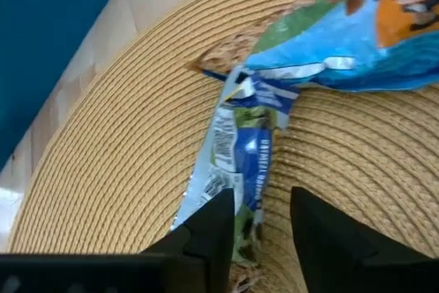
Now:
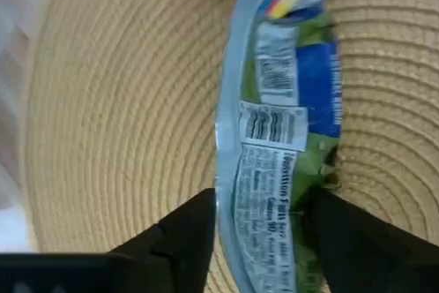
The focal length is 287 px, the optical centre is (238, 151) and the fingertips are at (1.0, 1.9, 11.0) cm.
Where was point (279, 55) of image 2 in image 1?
[225, 129]
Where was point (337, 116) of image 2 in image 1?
[257, 191]
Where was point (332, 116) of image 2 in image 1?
[255, 191]
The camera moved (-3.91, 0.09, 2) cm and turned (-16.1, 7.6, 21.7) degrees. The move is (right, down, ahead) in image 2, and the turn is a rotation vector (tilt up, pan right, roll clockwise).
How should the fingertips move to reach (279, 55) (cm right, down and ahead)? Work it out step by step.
Same point in image 1: (225, 129)
Lens distortion: small
With the camera's turn undone = (225, 129) rotated by (16.1, -7.6, -21.7) degrees = (161, 59)
Parallax in x = 161 - 279 = -118 px
Pixels from centre = 161 - 238 = -77 px
Depth = (focal length × move right - pixels from centre × move ahead) / parallax = (287 × (-3.91) - (-77) × 2) / (-118) = (-1122.17 - (-154)) / (-118) = -968.17 / (-118) = 8.2 cm
Right of the camera = (x - centre x) × depth / focal length = (279 - 238) × 8.2 / 287 = 1.2 cm
Down from the camera = (y - centre y) × depth / focal length = (55 - 151) × 8.2 / 287 = -2.7 cm
From the fingertips = (right, down, depth) - fingertips = (1.2, -2.7, 8.2) - (1.0, 1.9, 11.0) = (0.2, -4.6, -2.8) cm
Between the fingers? no
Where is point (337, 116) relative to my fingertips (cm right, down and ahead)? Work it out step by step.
Same point in image 1: (257, 191)
Lens distortion: small
With the camera's turn undone = (257, 191) rotated by (16.1, -7.6, -21.7) degrees = (218, 109)
Parallax in x = 218 - 337 = -119 px
Pixels from centre = 218 - 238 = -20 px
Depth = (focal length × move right - pixels from centre × move ahead) / parallax = (287 × (-3.91) - (-20) × 2) / (-119) = (-1122.17 - (-40)) / (-119) = -1082.17 / (-119) = 9.1 cm
Right of the camera = (x - centre x) × depth / focal length = (337 - 238) × 9.1 / 287 = 3.1 cm
Down from the camera = (y - centre y) × depth / focal length = (116 - 151) × 9.1 / 287 = -1.1 cm
From the fingertips = (right, down, depth) - fingertips = (3.1, -1.1, 9.1) - (1.0, 1.9, 11.0) = (2.1, -3.0, -1.9) cm
Between the fingers? no
